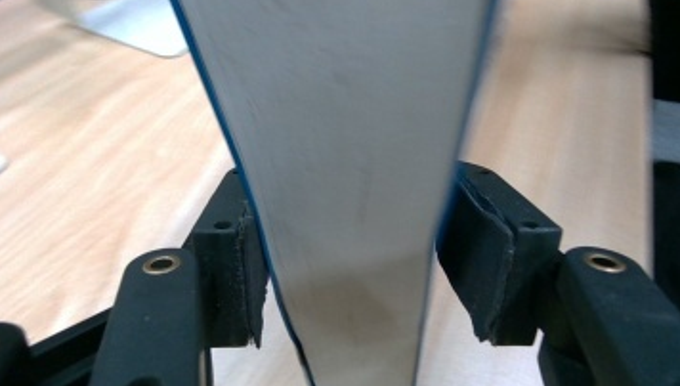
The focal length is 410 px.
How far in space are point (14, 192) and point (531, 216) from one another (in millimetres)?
279

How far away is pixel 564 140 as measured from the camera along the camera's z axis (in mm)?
274

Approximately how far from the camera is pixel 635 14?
0.402 metres

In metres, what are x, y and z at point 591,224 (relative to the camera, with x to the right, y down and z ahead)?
(0.136, 0.017, 0.227)

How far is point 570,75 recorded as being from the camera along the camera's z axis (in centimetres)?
32.8

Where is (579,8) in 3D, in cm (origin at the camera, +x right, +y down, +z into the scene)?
(23.2, -17.8, 40.9)

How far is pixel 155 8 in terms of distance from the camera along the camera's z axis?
40.0 cm

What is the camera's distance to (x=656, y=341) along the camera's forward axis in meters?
0.054

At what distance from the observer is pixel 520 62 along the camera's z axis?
1.115ft

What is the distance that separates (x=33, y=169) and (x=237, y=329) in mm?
242

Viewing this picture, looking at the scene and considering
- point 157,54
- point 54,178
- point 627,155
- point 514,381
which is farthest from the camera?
point 157,54

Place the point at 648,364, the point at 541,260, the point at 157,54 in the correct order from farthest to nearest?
1. the point at 157,54
2. the point at 541,260
3. the point at 648,364

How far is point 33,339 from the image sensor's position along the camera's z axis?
177 millimetres

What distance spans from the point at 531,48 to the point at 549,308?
1.103 ft

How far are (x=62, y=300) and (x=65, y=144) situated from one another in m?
0.122

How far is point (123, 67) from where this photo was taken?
0.330 m

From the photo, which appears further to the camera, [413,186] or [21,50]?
[21,50]

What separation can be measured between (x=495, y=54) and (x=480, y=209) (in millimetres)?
305

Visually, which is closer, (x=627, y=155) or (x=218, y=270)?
(x=218, y=270)

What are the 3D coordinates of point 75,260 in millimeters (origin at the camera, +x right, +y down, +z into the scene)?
(-136, 35, 205)

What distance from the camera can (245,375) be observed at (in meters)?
0.170

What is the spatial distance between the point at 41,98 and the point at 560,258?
355 millimetres

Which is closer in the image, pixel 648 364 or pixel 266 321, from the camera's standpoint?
pixel 648 364
